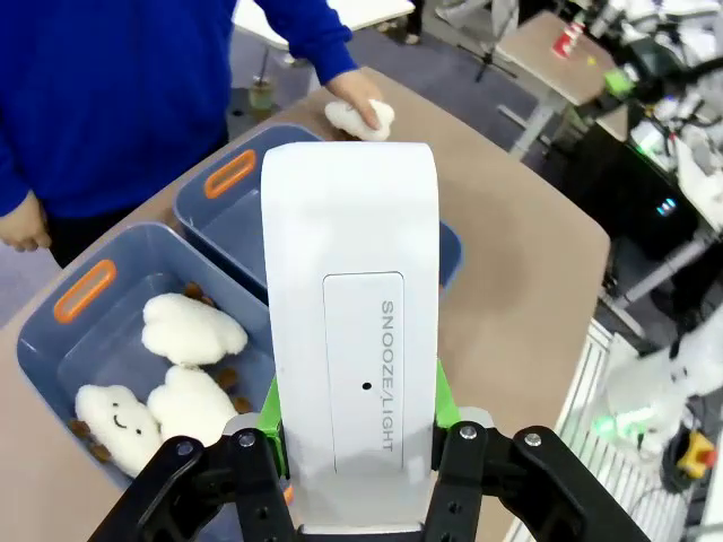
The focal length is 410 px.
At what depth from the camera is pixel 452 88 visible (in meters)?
2.493

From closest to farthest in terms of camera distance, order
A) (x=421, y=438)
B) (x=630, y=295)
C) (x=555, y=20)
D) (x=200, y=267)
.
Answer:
(x=421, y=438), (x=200, y=267), (x=630, y=295), (x=555, y=20)

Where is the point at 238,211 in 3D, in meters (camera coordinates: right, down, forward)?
(-0.152, -0.082, 0.493)

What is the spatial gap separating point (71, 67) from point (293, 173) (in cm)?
40.8

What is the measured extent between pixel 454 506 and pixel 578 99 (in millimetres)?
1619

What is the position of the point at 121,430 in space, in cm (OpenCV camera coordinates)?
(-19.7, 12.7, 28.2)

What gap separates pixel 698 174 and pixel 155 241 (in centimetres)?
202.3

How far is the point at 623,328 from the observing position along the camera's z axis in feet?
6.219

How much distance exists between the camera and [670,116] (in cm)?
118.5

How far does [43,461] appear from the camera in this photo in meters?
0.292

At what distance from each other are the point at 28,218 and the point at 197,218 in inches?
10.00

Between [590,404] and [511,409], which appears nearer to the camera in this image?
[511,409]

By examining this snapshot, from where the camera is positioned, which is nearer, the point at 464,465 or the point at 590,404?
the point at 464,465

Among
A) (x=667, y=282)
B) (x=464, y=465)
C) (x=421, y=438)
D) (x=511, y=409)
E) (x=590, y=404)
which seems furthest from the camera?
(x=667, y=282)

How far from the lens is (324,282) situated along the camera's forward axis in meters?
0.105

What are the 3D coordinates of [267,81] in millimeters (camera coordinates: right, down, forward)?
(-300, -626, 1191)

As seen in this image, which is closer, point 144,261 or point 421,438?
point 421,438

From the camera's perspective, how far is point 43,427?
0.309m

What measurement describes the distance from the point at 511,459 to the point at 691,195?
171.9 cm

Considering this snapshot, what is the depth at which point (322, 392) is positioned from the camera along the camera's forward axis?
0.368ft

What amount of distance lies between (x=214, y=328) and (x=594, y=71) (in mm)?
2023

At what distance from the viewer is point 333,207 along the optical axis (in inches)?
3.96

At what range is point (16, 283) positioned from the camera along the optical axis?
1.104 metres
